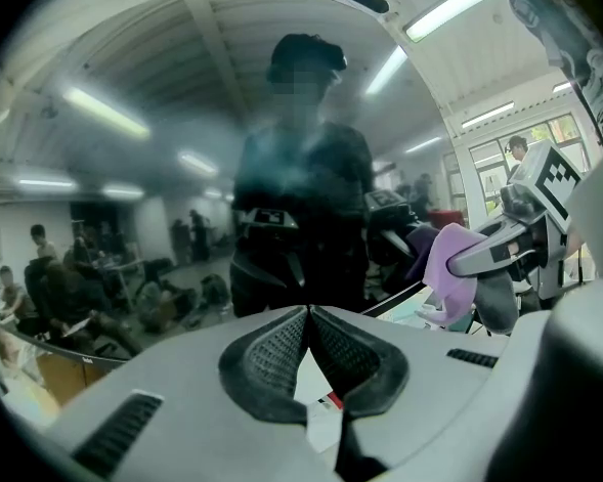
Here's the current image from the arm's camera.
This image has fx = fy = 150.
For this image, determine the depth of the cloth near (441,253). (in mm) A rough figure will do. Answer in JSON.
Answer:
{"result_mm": 148}
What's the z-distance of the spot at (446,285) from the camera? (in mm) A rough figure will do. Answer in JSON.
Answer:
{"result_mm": 140}
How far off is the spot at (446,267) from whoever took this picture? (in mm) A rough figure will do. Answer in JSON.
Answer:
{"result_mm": 145}
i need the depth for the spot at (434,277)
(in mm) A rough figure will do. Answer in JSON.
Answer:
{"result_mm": 147}
